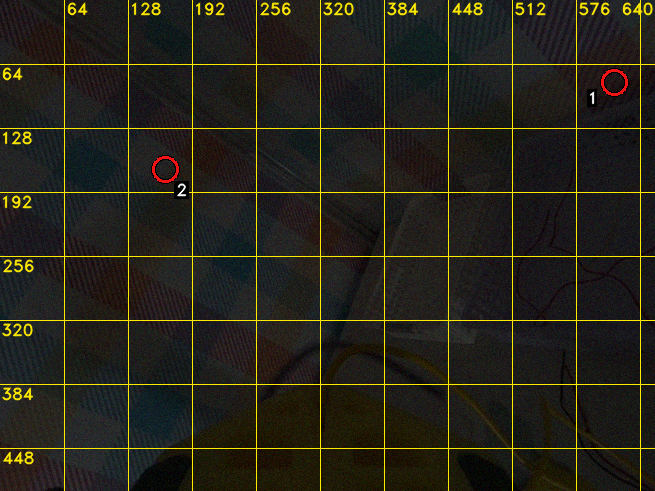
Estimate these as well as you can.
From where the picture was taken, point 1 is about 0.585 m away.
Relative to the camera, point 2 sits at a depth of 0.900 m.
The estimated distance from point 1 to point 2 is 0.804 m.
